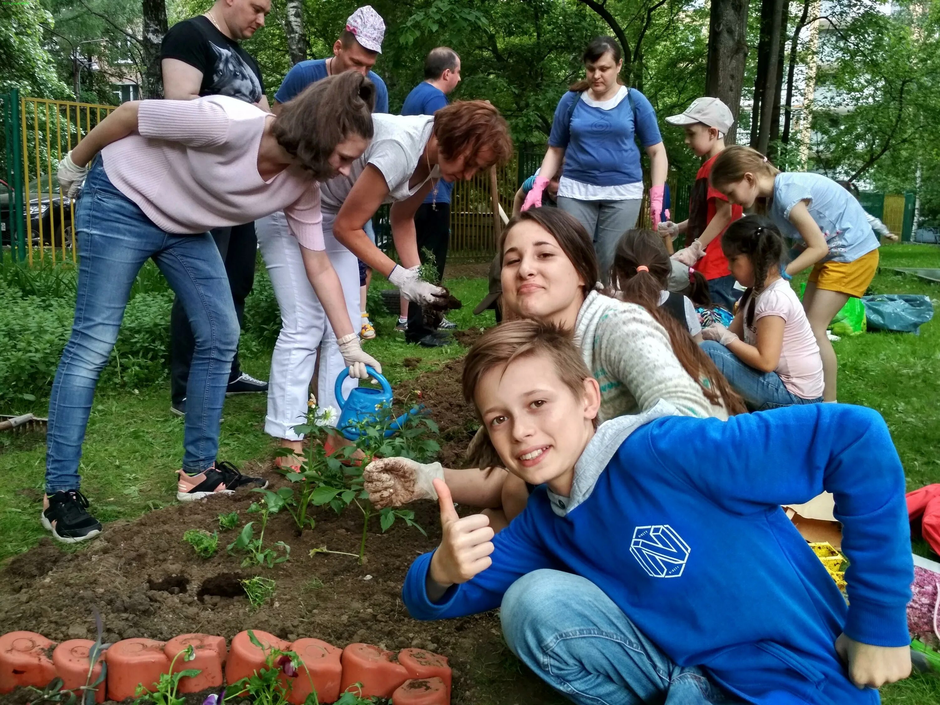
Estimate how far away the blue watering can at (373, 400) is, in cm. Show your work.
Edges: (340, 408), (417, 408)
Actual size ≈ 27.2 cm
Size in pixels = 417 - 340 = 77 px
Focal length ≈ 800 px
Distance = focal length × actual size / size in pixels = 800 × 27.2 / 77 = 282.6 cm
